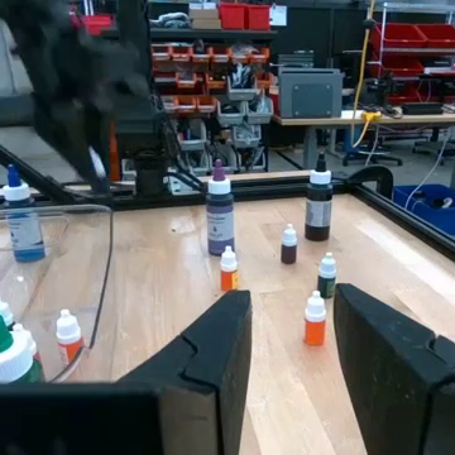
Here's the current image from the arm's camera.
If a spotlight sweeping sideways lit the green bottle at <0, 355> first and then the tiny orange food coloring bottle at <315, 311>, which way was it moving, right or left?
=> right
Told to pick the object farther left in the photo, which should the robot choose: the tiny orange food coloring bottle at <315, 311> or the green bottle at <0, 355>?
=> the green bottle
With one ping from a sonar on the camera, would it pick up the echo off the tiny orange food coloring bottle at <315, 311> after the one off the green bottle at <0, 355>?
=> yes
If this were one lens of a stereo pair, which would show the larger disparity between left and right images: the green bottle at <0, 355> or the tiny orange food coloring bottle at <315, 311>?
=> the green bottle
